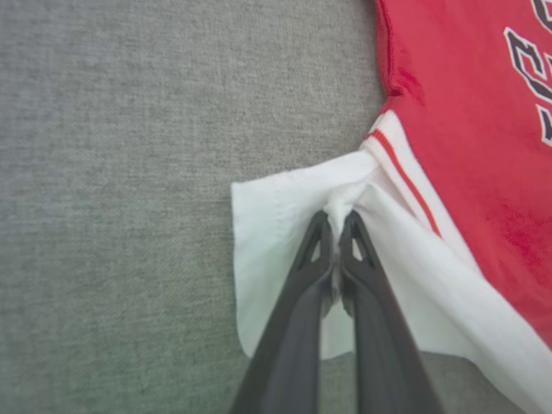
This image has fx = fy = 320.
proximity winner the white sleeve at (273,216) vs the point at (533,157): The white sleeve at (273,216).
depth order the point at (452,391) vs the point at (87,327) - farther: The point at (452,391).
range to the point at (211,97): 11.1 cm.
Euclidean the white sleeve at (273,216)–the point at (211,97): 4.5 cm.
